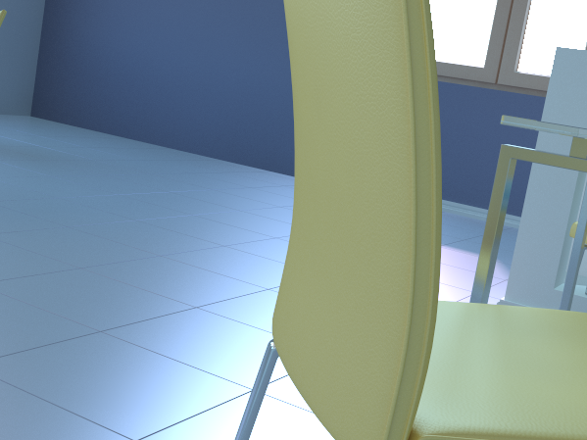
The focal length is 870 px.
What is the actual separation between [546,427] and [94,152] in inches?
177

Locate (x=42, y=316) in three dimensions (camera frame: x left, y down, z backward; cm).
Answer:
(55, 21, -188)

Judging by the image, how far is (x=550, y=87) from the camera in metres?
2.47

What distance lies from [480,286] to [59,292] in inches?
48.7

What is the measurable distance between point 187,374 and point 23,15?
512 cm

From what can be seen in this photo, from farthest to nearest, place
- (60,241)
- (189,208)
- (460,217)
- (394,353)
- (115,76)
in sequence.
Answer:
(115,76) > (460,217) > (189,208) > (60,241) > (394,353)

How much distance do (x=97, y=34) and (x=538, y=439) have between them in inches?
231

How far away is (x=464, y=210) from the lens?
4874mm

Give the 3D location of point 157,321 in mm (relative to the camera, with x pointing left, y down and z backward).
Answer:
(311, 232, -1980)

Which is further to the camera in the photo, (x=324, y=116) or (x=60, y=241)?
(x=60, y=241)

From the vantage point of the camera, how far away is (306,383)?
0.72 m

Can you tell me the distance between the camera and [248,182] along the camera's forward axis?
4727 millimetres

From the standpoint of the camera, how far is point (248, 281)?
2508mm

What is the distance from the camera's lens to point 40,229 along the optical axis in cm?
271

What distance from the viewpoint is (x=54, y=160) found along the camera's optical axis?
14.2 feet

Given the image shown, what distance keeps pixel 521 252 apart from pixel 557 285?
0.45 ft

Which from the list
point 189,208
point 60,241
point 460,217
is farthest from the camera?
point 460,217

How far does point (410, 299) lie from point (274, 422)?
1001 mm

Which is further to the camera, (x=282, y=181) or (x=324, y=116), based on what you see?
(x=282, y=181)

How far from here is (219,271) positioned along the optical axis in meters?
2.56

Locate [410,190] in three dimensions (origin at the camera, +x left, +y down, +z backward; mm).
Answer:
(-76, -19, -574)

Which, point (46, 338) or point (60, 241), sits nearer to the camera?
point (46, 338)

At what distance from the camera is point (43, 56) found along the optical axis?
6343 mm
